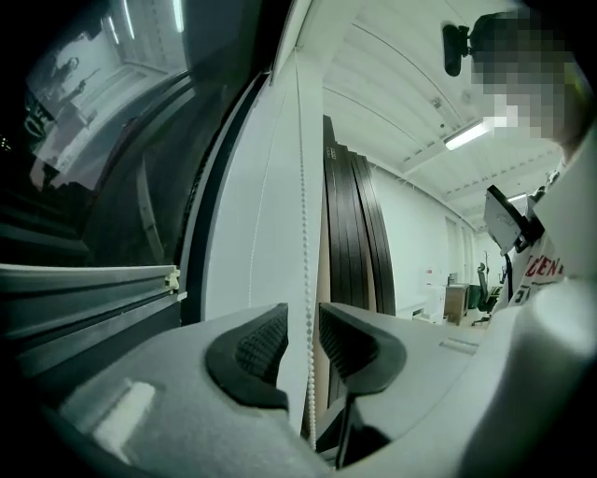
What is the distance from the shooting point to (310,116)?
1.335 ft

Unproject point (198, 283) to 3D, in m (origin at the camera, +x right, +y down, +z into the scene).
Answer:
(-0.191, 0.088, 0.223)

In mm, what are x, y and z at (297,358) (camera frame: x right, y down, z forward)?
(-7, 297, 277)

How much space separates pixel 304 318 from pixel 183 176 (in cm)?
37.4

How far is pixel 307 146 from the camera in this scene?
0.379 m

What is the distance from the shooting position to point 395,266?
1.734 metres

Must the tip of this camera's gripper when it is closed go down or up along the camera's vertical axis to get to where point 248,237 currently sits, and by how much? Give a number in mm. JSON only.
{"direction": "up", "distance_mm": 52}

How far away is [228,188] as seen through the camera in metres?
0.294

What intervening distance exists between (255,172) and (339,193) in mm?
275

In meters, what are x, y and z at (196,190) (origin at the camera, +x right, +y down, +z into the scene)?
(-0.186, -0.083, 0.212)

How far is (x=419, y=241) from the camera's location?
2.002m

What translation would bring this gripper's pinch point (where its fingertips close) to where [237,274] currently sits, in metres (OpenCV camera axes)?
(-0.139, 0.027, 0.165)

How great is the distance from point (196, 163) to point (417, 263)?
277.1 cm

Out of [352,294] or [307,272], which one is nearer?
[307,272]

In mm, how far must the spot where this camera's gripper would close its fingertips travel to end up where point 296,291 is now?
209

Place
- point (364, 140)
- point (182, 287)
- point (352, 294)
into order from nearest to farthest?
point (182, 287)
point (352, 294)
point (364, 140)

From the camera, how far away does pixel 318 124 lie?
1.350ft

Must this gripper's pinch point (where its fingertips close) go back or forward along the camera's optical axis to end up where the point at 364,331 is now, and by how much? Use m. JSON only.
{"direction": "back", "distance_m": 0.053}

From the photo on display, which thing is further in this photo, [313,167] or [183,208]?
[313,167]

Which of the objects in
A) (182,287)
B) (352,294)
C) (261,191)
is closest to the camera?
(182,287)

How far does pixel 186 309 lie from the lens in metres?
0.208

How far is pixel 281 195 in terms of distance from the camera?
330 mm

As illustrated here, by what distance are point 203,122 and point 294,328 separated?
47.3 cm

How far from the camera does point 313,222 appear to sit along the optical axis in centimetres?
34.4

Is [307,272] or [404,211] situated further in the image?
[404,211]

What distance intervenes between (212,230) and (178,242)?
0.243ft

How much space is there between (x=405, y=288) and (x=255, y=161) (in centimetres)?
238.5
